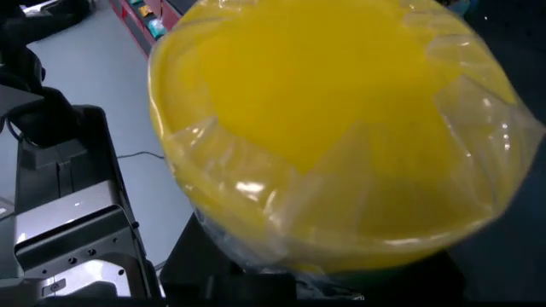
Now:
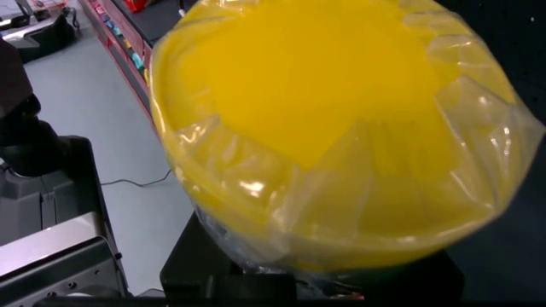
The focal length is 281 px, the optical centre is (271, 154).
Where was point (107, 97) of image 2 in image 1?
[124, 70]
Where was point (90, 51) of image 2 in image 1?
[104, 23]
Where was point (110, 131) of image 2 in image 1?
[128, 104]
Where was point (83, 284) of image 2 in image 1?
[101, 251]
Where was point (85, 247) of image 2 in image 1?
[103, 215]
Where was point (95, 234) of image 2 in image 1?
[112, 203]
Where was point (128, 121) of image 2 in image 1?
[144, 94]
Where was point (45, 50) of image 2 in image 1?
[61, 23]
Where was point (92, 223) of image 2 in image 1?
[108, 192]
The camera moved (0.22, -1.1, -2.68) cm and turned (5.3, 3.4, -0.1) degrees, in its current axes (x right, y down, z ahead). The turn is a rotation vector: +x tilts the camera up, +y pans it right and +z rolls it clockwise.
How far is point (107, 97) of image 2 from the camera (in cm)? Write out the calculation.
Same point in image 1: (124, 70)
Lens distortion: small
Corrected for the turn = (124, 70) rotated by (-5.3, -3.4, 0.1) degrees = (106, 95)
Parallax in y = 95 - 97 = -2 px, too small to triangulate
Depth: about 191.5 cm
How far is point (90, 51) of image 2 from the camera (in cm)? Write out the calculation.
Same point in image 1: (104, 23)
Lens distortion: small
Corrected for the turn = (104, 23) rotated by (-5.3, -3.4, 0.1) degrees = (88, 49)
Parallax in x = 88 - 90 = -2 px, too small to triangulate
Depth: about 232.9 cm
